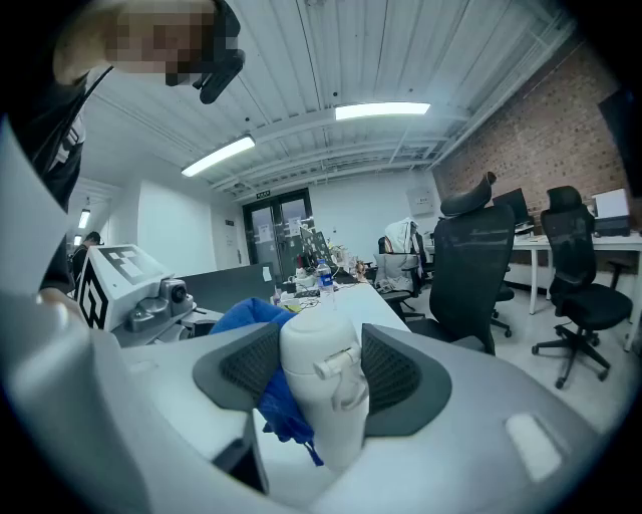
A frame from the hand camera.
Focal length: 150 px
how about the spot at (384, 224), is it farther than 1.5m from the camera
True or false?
true
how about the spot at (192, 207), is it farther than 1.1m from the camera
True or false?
true
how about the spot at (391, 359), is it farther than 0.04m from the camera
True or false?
true
